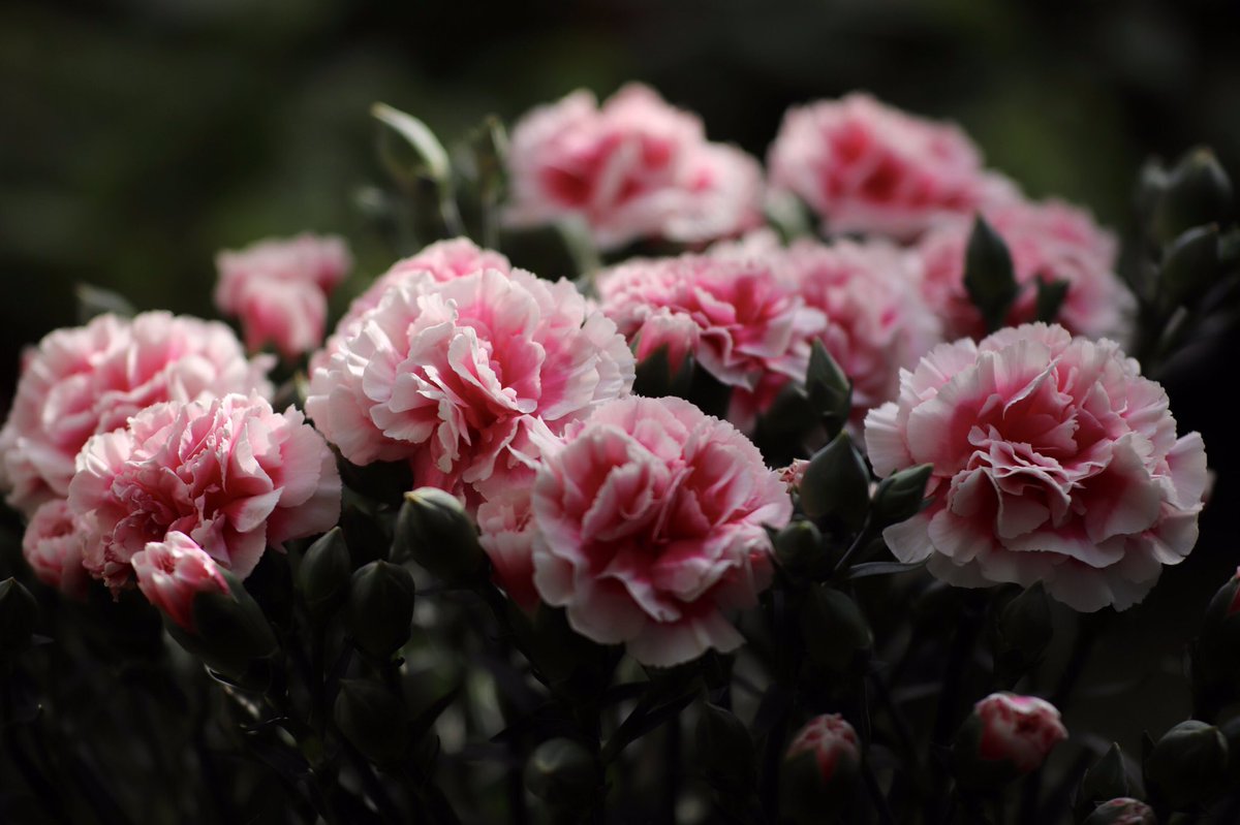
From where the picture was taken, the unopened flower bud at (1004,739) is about 29 cm away.
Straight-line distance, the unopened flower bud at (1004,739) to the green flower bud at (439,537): 10 cm.
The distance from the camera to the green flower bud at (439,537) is 28 cm.
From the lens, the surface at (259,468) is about 30 cm away.
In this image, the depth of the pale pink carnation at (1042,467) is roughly 29 cm.
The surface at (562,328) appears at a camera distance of 30 cm.
